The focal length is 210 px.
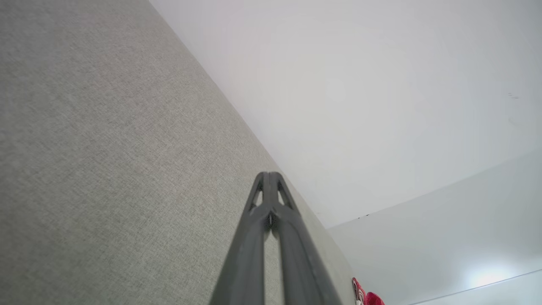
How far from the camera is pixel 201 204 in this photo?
0.221 metres

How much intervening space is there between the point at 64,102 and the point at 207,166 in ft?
0.474

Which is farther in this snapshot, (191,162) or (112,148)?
(191,162)

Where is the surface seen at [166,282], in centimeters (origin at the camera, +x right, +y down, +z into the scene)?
(-8.2, 10.9, 16.1)

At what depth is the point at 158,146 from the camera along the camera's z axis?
211 millimetres

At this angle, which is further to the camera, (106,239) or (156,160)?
(156,160)

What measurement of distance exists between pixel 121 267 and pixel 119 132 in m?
0.113

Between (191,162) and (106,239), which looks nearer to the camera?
(106,239)

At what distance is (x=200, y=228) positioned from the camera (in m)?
0.207

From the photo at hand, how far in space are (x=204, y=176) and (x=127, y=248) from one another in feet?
0.347

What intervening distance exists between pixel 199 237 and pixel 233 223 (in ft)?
0.167

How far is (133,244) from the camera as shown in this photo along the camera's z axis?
0.155m

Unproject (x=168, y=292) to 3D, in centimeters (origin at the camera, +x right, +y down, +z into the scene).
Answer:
(-8.0, 11.6, 16.0)

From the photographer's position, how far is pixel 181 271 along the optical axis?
0.174 meters

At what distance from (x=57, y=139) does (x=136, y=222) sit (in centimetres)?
8.4

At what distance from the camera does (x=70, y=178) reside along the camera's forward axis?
142 millimetres

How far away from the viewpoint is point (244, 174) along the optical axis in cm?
31.3

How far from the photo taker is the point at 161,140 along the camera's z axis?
0.219 meters

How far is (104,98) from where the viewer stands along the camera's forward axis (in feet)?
0.622

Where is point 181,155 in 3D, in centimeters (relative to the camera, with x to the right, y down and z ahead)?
(-9.9, 1.0, 23.0)

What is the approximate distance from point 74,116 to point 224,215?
168mm
